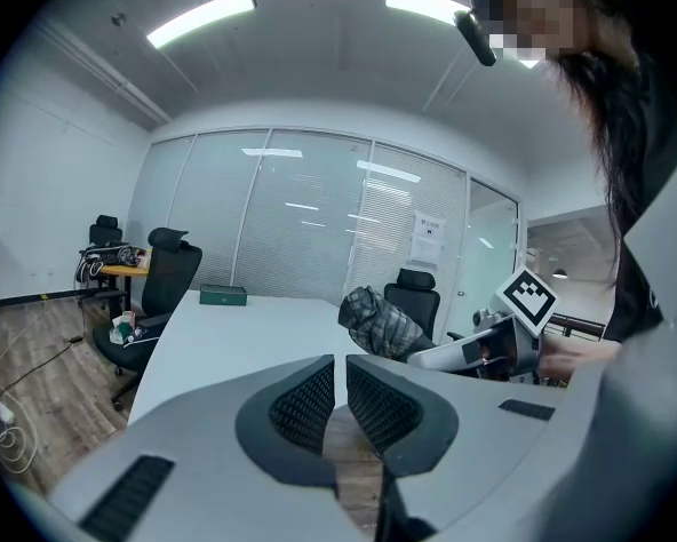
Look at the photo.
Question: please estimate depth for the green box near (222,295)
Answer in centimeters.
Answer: 76.6 centimeters

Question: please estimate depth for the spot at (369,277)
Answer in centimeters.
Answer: 151.5 centimeters

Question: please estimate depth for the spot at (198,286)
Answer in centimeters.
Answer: 148.8 centimeters

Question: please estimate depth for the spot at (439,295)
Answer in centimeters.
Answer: 138.0 centimeters

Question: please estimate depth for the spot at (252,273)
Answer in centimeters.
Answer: 149.9 centimeters

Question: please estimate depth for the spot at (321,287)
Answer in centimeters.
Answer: 151.4 centimeters

